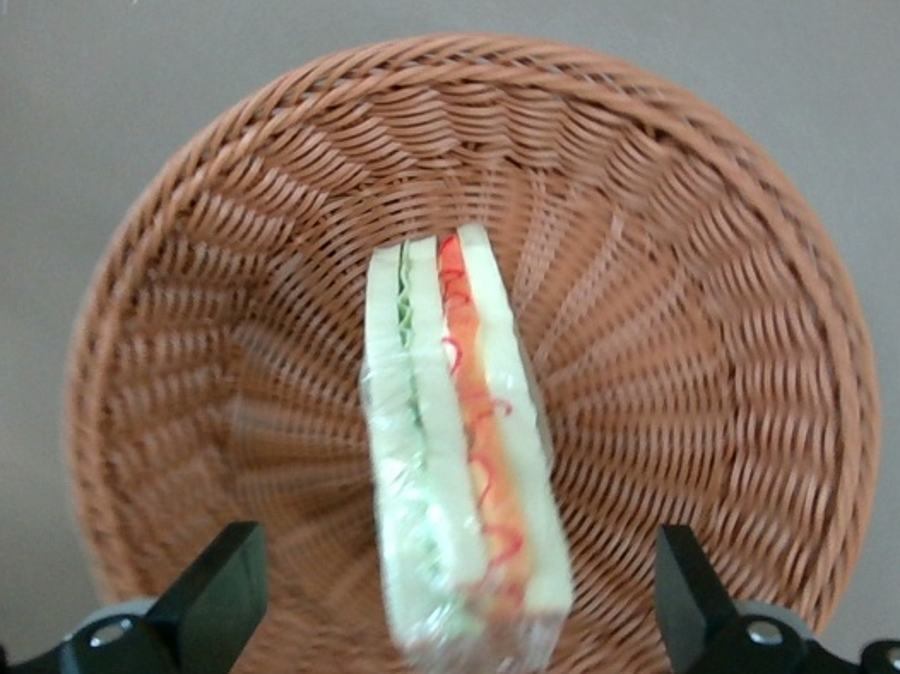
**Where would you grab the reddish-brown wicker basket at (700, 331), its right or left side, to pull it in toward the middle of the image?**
Left.

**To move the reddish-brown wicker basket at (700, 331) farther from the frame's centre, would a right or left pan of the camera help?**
Left.

